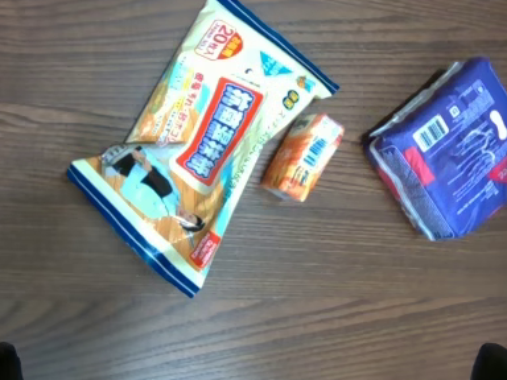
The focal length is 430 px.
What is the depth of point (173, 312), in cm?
38.8
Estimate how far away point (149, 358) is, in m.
0.387
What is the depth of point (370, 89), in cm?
41.8
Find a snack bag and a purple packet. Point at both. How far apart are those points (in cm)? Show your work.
Snack bag: pixel (161, 184), depth ≈ 33.3 cm
Purple packet: pixel (452, 149), depth ≈ 38.0 cm
Gap in the image plane ≈ 25.2 cm
Depth gap = 38.0 − 33.3 = 4.7 cm
Total distance = √(gap in the image plane² + depth gap²) = √(25.2² + 4.7²) = 25.6 cm
